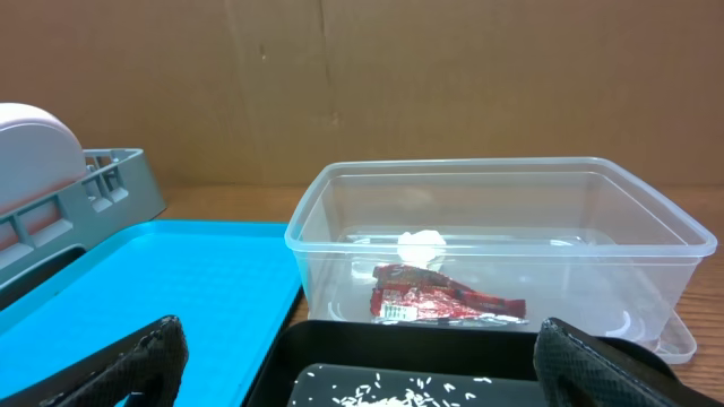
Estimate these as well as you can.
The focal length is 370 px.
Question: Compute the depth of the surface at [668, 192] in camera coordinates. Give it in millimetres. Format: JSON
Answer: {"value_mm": 541}

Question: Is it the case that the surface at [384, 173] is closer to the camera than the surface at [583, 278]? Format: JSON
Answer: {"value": false}

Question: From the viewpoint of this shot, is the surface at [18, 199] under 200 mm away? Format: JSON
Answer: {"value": false}

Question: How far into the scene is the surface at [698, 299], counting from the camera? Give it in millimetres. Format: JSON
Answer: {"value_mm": 341}

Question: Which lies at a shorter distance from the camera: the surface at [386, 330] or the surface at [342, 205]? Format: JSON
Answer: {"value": "surface at [386, 330]"}

